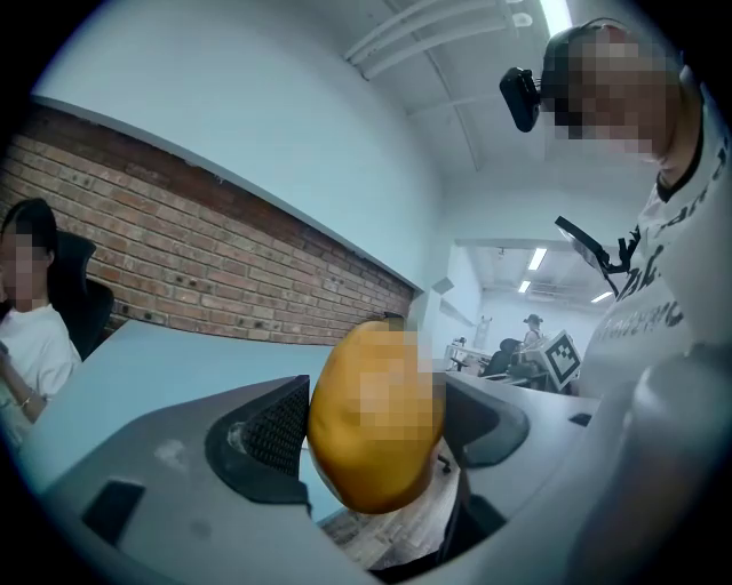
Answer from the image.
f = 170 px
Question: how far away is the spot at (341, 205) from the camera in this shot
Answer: roughly 91.6 cm

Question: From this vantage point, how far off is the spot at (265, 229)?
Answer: roughly 75.0 cm

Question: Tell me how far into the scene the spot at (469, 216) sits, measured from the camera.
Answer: roughly 178.8 cm

